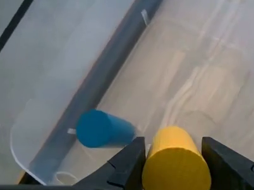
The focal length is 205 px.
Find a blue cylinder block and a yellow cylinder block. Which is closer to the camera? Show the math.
Blue cylinder block: at (101, 128), depth ≈ 15.5 cm
Yellow cylinder block: at (176, 169), depth ≈ 8.1 cm
Depths: 8.1 < 15.5
Closer to the camera: yellow cylinder block
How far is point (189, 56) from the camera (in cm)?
21.9
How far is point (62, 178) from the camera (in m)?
0.220
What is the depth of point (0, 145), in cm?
121.7
